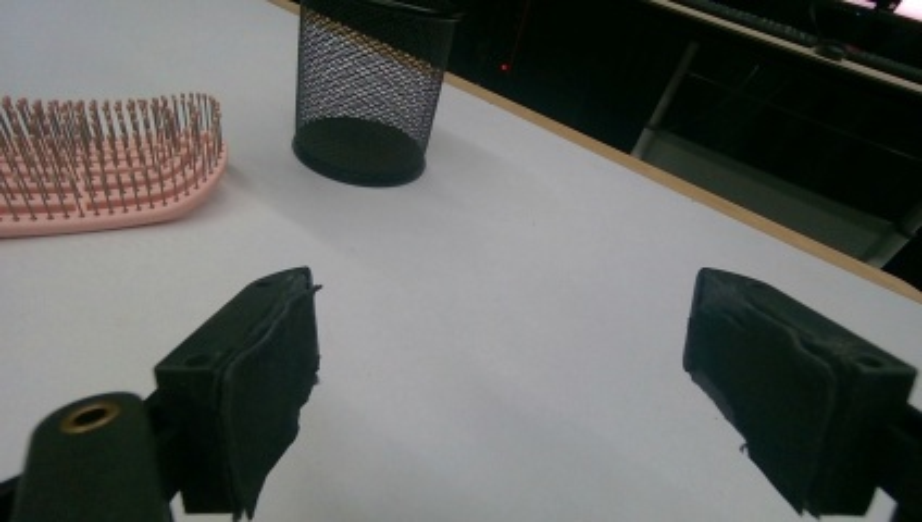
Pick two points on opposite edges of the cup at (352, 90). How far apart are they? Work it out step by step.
Actual span ≈ 7.7 cm
Opposite edges: (297, 87), (438, 95)
Apparent span = √((438 − 297)² + (95 − 87)²) = 141 px
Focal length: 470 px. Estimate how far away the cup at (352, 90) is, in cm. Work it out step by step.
Distance from the camera = focal length × actual span / apparent span = 470 × 7.7 / 141 = 25.7 cm
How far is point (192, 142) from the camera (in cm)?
22.7
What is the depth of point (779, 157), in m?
1.495
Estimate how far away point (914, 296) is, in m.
0.398
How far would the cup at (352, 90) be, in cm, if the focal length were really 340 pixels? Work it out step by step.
Distance from the camera = focal length × actual span / apparent span = 340 × 7.7 / 141 = 18.6 cm
